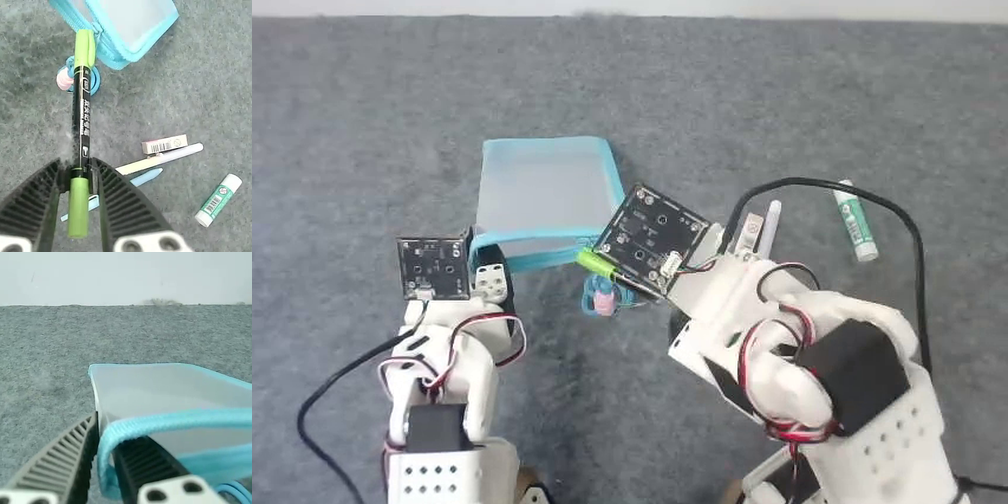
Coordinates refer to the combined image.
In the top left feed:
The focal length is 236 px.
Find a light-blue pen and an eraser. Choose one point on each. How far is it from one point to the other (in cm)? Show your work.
Light-blue pen: pixel (144, 178), depth ≈ 31.0 cm
Eraser: pixel (164, 144), depth ≈ 31.2 cm
Difference in the image plane ≈ 5.2 cm
Depth difference = 31.2 - 31.0 = 0.2 cm
Total distance = sqrt(difference in the image plane^2 + depth difference^2) = sqrt(5.2^2 + 0.2^2) = 5.2 cm
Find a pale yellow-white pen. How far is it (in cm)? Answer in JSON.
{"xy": [159, 159], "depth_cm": 31.6}
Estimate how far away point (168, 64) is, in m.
0.34
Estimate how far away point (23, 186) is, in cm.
10.1
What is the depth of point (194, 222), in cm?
32.9
